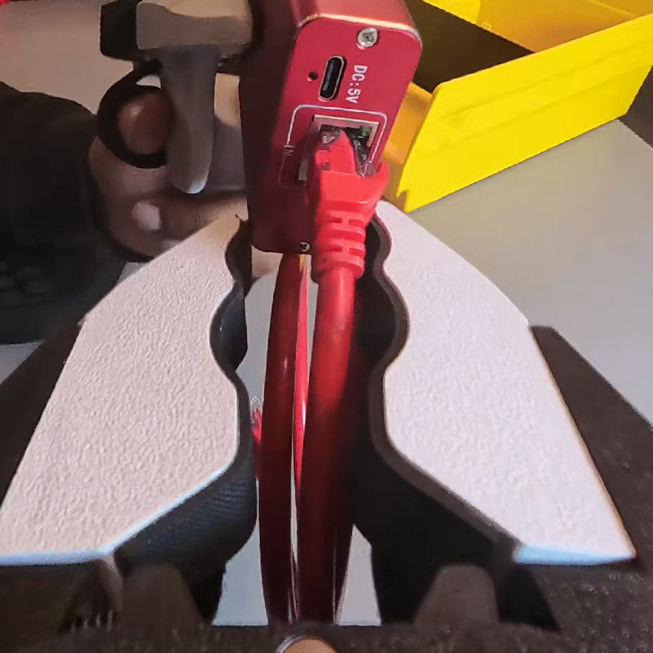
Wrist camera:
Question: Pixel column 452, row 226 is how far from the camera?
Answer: I'd say 40.5 cm.

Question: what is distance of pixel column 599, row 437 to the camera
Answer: About 7.9 cm from the camera.

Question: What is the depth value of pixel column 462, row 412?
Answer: Approximately 8.2 cm.

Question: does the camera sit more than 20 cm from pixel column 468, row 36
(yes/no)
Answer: yes

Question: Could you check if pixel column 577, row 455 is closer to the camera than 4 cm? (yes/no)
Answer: no

